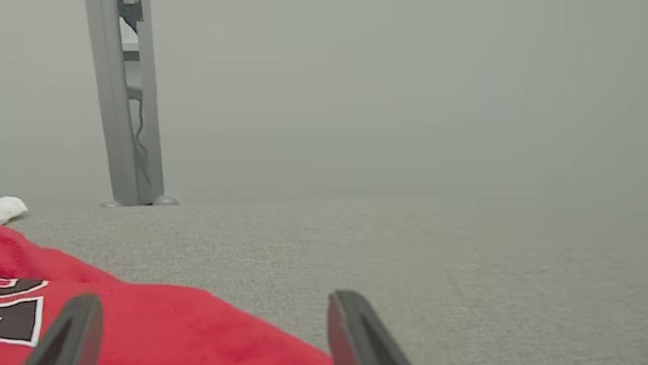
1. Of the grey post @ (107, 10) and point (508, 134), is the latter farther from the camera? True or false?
True.
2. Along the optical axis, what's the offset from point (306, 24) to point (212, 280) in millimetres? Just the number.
-338
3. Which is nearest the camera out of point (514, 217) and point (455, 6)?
point (514, 217)
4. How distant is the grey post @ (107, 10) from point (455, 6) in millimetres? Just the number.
394
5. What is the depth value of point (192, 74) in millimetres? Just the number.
671
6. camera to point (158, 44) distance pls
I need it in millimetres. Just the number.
652
